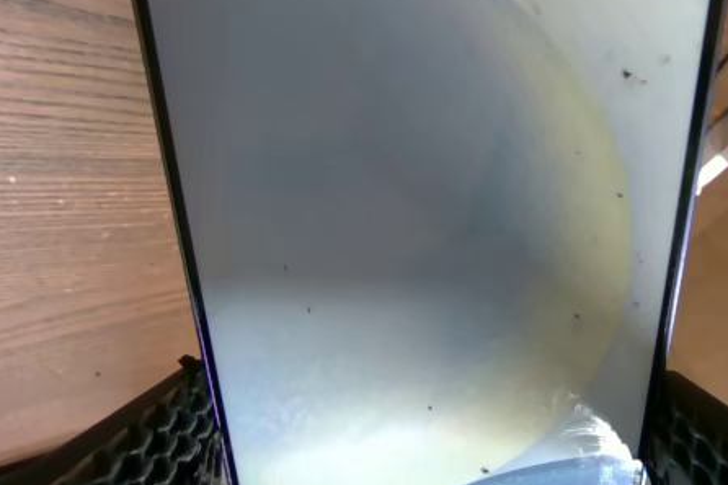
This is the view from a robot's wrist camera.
> What 3D move, in the hand's own frame, puts the fingertips on the phone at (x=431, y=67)? [centimetres] Positive means right and down and forward.
(-0.1, -5.6, 0.6)
